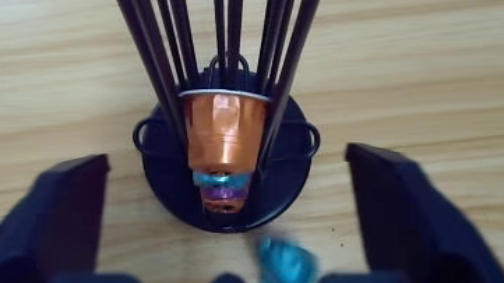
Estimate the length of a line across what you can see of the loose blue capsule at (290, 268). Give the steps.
True size ≈ 3.5 cm
Edge pixels: (260, 268), (317, 268)
Size in pixels = 317 - 260 = 57 px
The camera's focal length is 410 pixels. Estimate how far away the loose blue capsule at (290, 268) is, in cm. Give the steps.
Distance from the camera = focal length × true size / size in pixels = 410 × 3.5 / 57 = 25.2 cm
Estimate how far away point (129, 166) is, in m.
0.273
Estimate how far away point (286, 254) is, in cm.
25.0
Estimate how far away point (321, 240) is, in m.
0.263
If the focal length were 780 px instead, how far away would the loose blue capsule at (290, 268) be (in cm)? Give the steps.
Distance from the camera = focal length × true size / size in pixels = 780 × 3.5 / 57 = 47.9 cm
